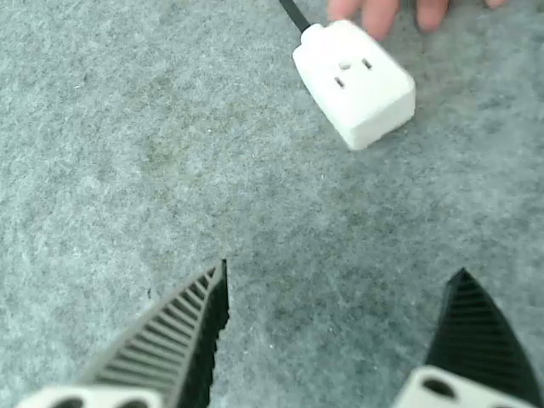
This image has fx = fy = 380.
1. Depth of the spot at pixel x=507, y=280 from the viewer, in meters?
0.130m
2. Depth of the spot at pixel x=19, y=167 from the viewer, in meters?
0.215m
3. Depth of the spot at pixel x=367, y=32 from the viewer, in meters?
0.159m
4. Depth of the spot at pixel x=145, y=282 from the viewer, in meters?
0.172m
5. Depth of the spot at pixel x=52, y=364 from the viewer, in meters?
0.176m
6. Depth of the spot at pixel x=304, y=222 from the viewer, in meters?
0.157m
